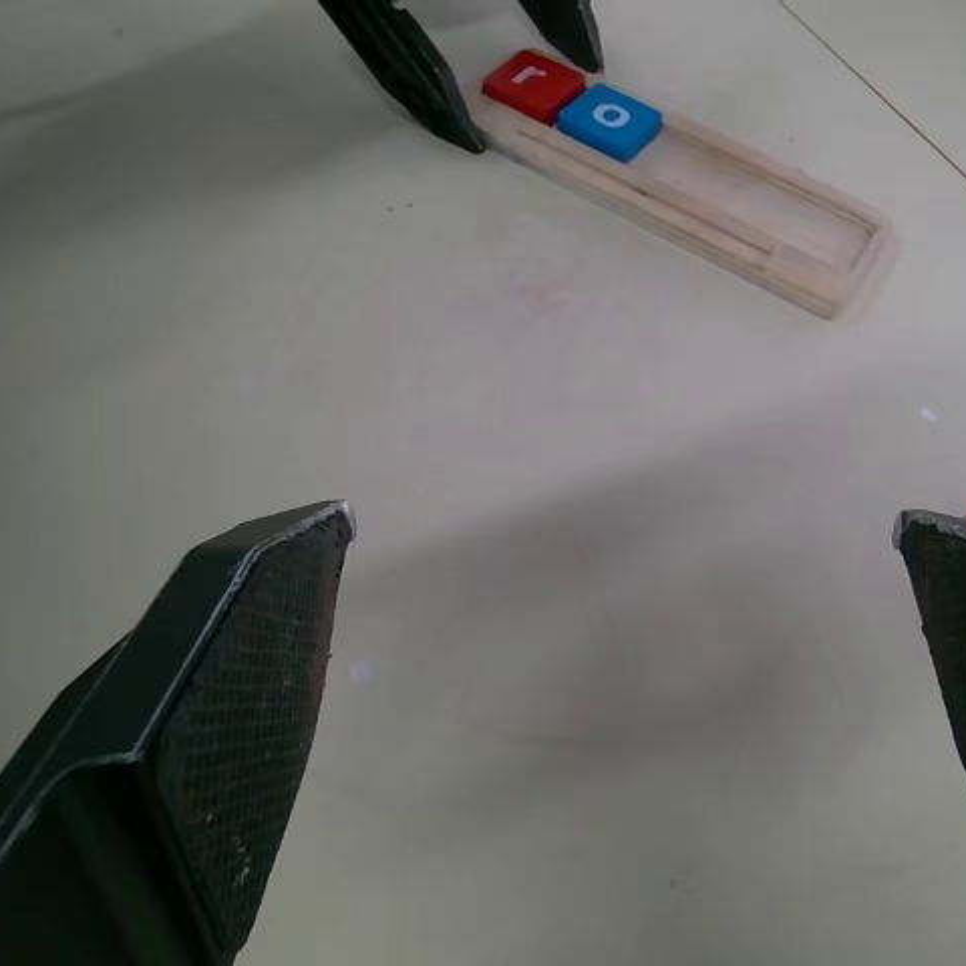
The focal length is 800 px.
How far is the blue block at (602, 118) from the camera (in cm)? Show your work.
Actual size ~ 3.4 cm
Edge pixels: (572, 103), (651, 142)
Size in pixels = sqrt((651 - 572)**2 + (142 - 103)**2) = 88 px
Distance from the camera = focal length * actual size / size in pixels = 800 * 3.4 / 88 = 30.9 cm
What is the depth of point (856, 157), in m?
0.315
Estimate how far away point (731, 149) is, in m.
0.309
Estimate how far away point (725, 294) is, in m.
0.270
